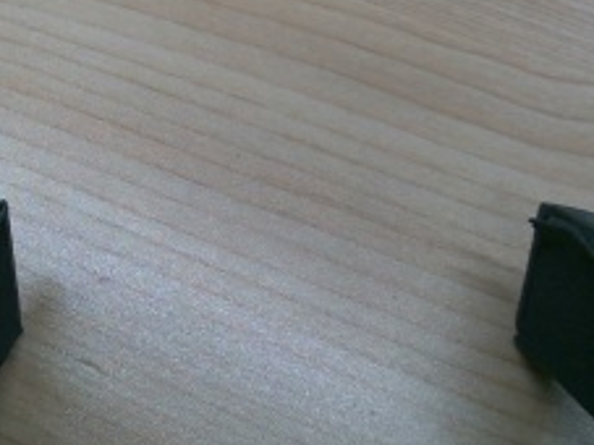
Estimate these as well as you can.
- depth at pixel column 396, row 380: 4.0 in.
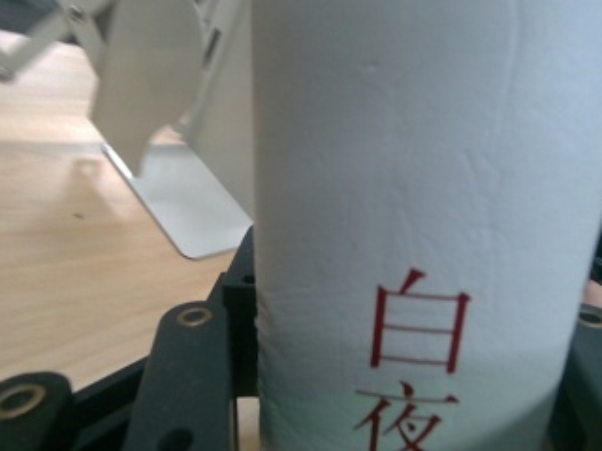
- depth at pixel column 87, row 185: 12.0 in.
